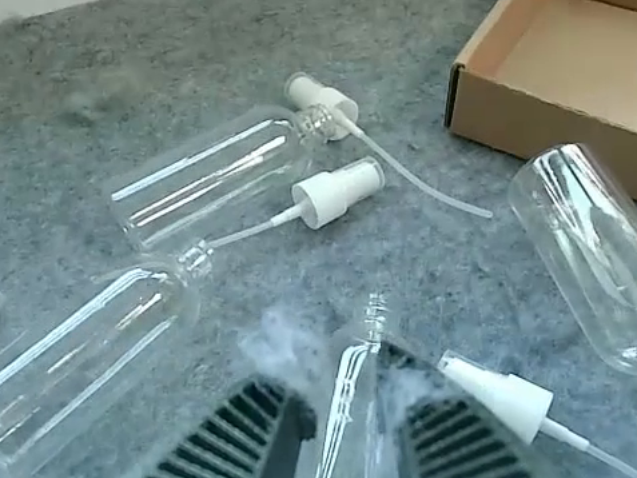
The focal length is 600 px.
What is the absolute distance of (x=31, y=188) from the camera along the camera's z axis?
321 mm

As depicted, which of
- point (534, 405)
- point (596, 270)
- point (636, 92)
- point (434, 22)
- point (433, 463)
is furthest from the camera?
point (434, 22)

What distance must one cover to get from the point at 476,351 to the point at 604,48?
21.4 cm

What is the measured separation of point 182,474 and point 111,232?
8.81 inches

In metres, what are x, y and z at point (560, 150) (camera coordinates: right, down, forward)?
(0.101, -0.037, 0.252)

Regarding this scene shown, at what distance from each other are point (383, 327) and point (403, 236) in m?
0.050

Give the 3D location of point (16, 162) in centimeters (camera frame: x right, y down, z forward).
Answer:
(-16.3, -4.1, 33.4)

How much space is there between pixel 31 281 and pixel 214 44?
0.612ft

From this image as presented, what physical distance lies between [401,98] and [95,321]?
0.663ft

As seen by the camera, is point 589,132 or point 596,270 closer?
point 596,270

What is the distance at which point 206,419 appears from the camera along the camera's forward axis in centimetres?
10.5

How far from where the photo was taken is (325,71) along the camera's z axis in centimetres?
36.1

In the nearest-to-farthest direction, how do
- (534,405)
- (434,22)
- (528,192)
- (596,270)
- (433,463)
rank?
(433,463), (534,405), (596,270), (528,192), (434,22)

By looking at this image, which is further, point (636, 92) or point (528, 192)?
point (636, 92)

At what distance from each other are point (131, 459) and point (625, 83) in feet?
1.016

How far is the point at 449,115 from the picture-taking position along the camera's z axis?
0.310m

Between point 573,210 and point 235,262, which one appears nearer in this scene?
point 573,210

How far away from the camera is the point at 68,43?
39.8 centimetres

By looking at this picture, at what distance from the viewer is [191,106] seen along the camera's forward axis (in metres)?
0.351

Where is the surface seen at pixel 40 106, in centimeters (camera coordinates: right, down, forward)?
(-16.2, -7.7, 36.2)

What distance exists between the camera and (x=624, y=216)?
0.236 meters

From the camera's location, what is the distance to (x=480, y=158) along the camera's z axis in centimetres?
30.8

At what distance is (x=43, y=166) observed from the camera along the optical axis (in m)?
0.331
